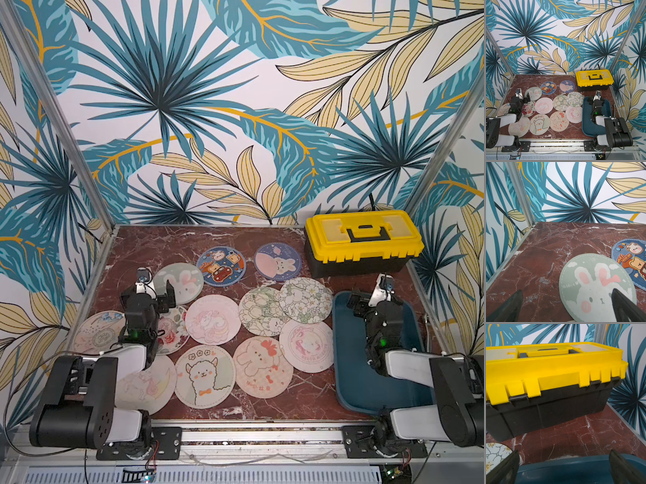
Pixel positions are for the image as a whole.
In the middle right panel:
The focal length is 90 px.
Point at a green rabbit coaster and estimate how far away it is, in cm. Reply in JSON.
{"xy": [591, 286], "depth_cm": 21.8}
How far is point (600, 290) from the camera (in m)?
0.211
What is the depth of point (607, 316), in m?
0.175
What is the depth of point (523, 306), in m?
0.199
